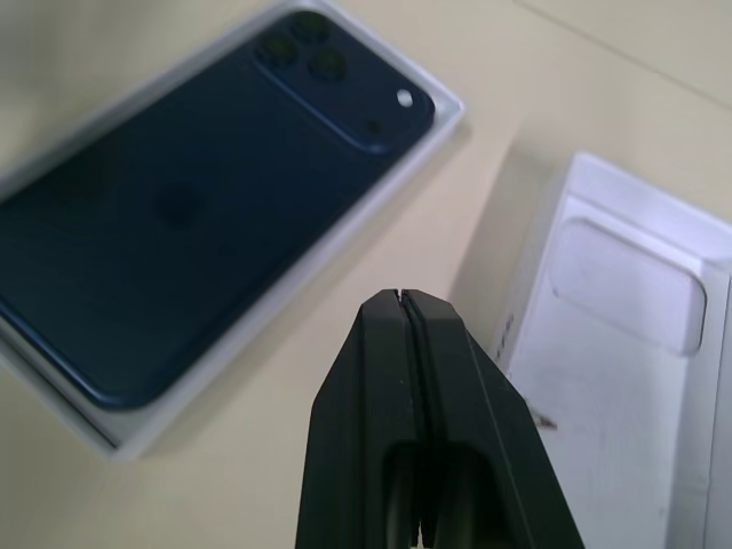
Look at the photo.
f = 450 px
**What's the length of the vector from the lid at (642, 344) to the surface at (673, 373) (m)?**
approx. 0.015 m

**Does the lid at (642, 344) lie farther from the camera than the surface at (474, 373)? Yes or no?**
yes

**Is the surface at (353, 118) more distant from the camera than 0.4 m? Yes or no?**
no

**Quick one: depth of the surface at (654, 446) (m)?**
approx. 0.157 m

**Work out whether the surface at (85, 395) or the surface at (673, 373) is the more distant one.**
the surface at (673, 373)

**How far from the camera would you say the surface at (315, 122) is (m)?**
approx. 0.182 m

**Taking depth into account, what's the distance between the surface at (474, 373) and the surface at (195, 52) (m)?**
approx. 0.184 m

